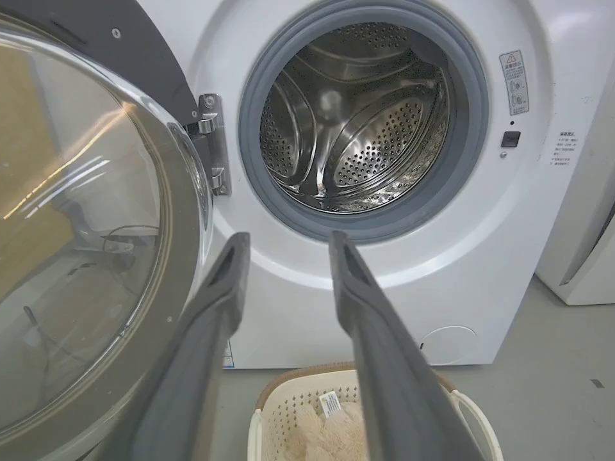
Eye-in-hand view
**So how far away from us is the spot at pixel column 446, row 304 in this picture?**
The spot at pixel column 446, row 304 sits about 21.8 in away.

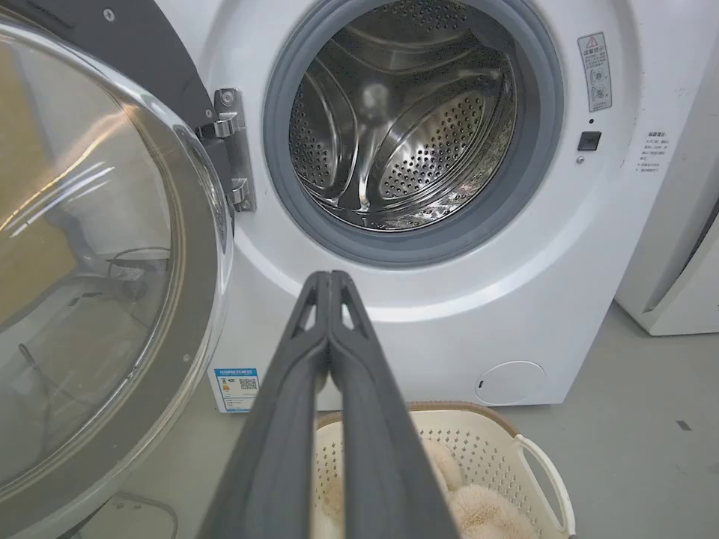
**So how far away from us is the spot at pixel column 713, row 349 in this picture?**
The spot at pixel column 713, row 349 sits about 31.9 in away.

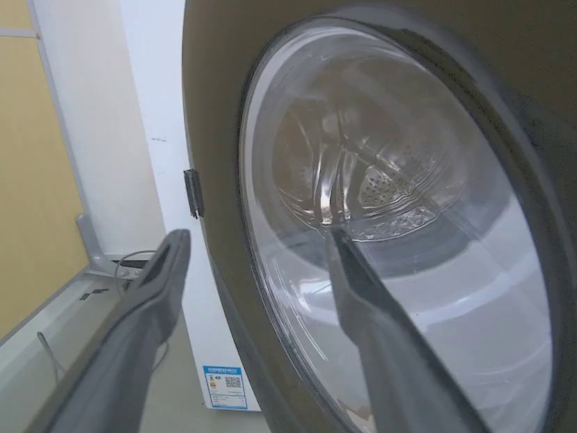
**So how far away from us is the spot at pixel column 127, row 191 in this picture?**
The spot at pixel column 127, row 191 sits about 40.5 in away.

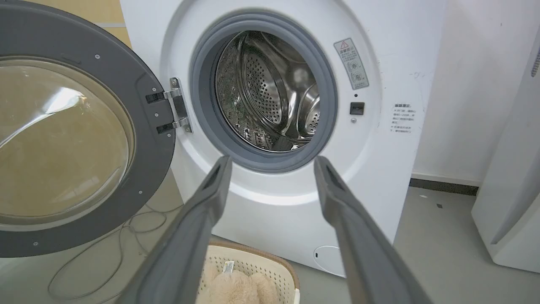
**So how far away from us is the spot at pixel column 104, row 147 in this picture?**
The spot at pixel column 104, row 147 sits about 16.0 in away.

